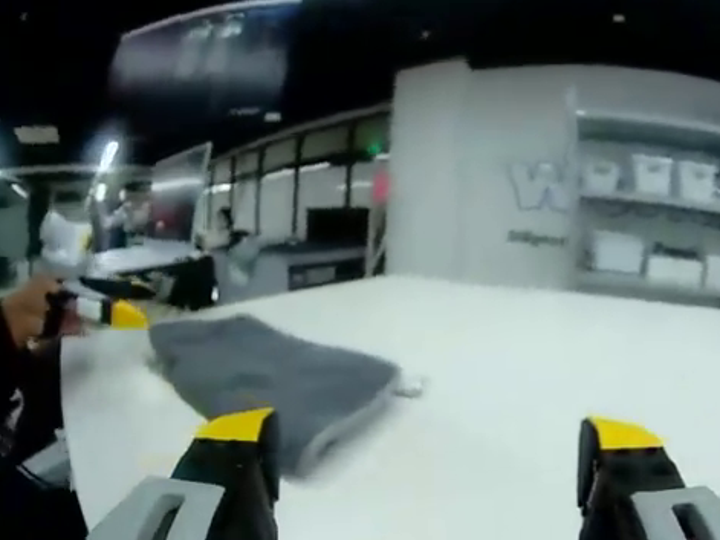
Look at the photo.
When you look at this photo, can you tell me which of the two, the towel at x=271, y=372 or the table at x=554, y=364, is positioned farther away from the camera that took it? Answer: The table is more distant.
At what distance from the camera does point x=441, y=210 appear? Answer: Somewhere near 9.2 feet.
closer one? point x=477, y=146 / point x=271, y=161 Answer: Point x=477, y=146 is nearer.
depth from camera for point x=494, y=124 Answer: Depth: 8.4 feet.
depth of point x=503, y=91 Answer: Roughly 8.1 feet.
How far is point x=508, y=207 from me, looking through this camera? Answer: Somewhere near 8.4 feet.
How far are the towel at x=271, y=372 and the table at x=554, y=364 from each other? Answer: Just about 1.3 feet.
